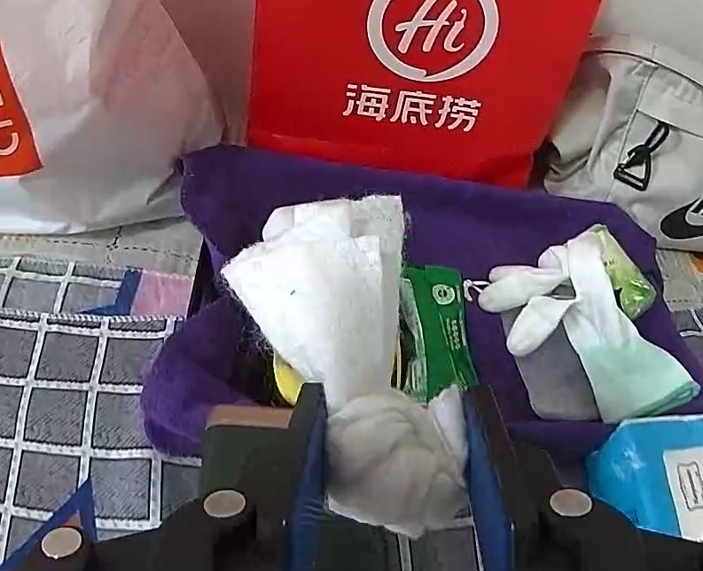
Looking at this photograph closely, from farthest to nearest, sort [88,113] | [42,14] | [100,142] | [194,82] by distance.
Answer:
[194,82]
[100,142]
[88,113]
[42,14]

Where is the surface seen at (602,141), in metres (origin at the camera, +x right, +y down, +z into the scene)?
(0.207, -0.119, 0.408)

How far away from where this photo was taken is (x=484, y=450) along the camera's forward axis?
9.6 centimetres

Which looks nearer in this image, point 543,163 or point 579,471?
point 579,471

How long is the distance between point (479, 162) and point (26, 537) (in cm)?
39.1

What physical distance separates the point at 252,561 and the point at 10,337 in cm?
29.5

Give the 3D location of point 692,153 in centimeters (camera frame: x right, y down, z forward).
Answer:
(28.7, -11.0, 38.7)

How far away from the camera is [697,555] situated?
0.213 ft

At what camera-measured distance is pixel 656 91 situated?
37.0 cm

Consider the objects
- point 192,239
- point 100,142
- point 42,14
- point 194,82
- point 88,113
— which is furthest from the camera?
point 192,239

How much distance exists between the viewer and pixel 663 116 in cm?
37.7

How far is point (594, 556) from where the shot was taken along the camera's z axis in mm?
65

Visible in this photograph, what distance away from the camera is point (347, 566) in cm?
19.5

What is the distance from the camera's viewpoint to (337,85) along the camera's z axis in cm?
34.9

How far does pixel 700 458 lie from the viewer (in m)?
0.250

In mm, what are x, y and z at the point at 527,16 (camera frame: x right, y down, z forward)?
(112, -174, 310)

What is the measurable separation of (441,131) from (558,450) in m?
0.233

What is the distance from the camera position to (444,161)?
0.399 metres

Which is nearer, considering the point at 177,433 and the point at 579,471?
the point at 177,433

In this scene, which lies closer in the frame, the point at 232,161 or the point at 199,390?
the point at 199,390

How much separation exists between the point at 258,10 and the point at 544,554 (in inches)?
12.94

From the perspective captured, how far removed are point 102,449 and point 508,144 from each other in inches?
13.52

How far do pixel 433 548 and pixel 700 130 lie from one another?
384mm
